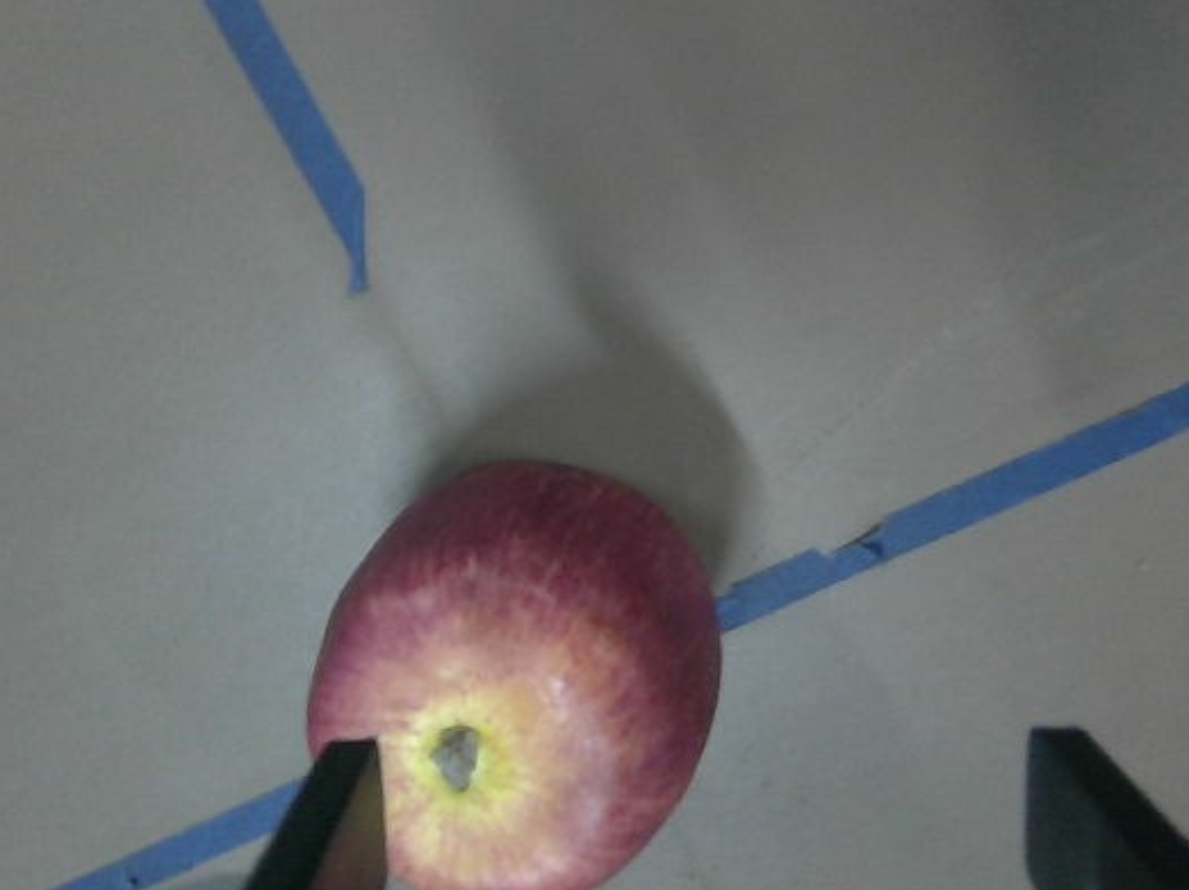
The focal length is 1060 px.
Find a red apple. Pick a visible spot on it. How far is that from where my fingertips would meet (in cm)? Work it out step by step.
Where the fingertips would meet: pixel (697, 756), depth ≈ 16.0 cm
Red apple: pixel (520, 643), depth ≈ 17.2 cm
Ahead = object depth − fingertip depth = 17.2 − 16.0 = 1.2 cm
Right of the fingertips ≈ -2.8 cm
Down from the fingertips ≈ -1.4 cm
Distance = √(ahead² + right² + down²) = √(1.2² + (-2.8)² + (-1.4)²) = 3.4 cm
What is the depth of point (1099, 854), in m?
0.123
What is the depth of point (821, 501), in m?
0.224
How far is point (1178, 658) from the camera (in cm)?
22.8
